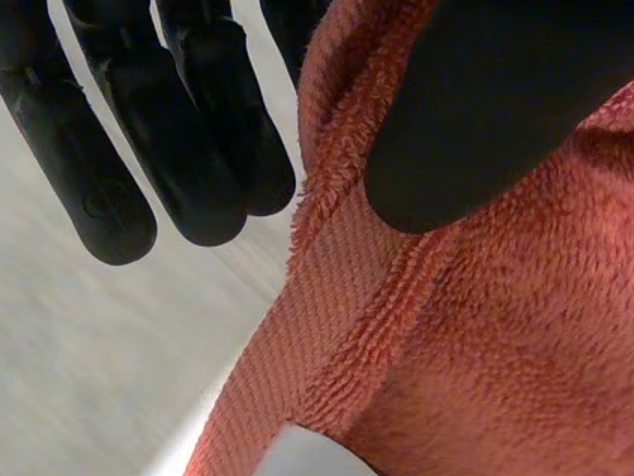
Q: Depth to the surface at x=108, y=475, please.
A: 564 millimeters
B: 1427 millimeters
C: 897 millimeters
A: A
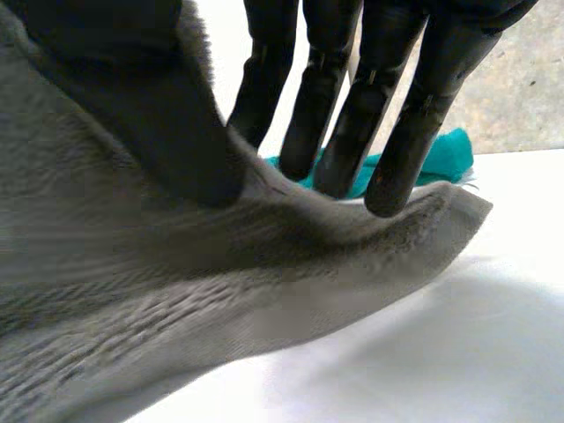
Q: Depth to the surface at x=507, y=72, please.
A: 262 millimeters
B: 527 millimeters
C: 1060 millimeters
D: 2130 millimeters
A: B
